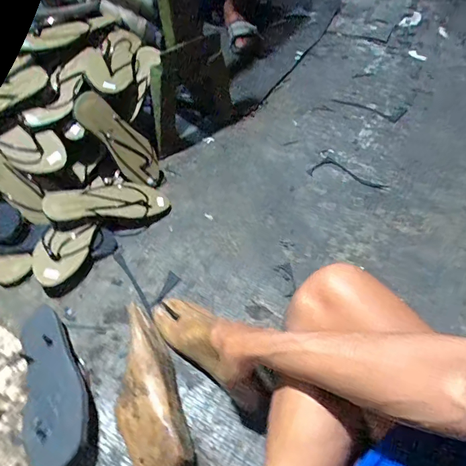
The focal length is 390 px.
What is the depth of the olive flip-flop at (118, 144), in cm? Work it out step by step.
Edge pixels: (80, 94), (157, 183)
True size ≈ 25.5 cm
Size in pixels = √((157 - 80)² + (183 - 94)²) = 118 px
Depth = focal length × true size / size in pixels = 390 × 25.5 / 118 = 84.3 cm
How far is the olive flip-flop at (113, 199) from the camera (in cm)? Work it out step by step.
Edge pixels: (41, 203), (168, 199)
True size ≈ 26.4 cm
Size in pixels = √((168 - 41)² + (203 - 199)²) = 127 px
Depth = focal length × true size / size in pixels = 390 × 26.4 / 127 = 81.1 cm
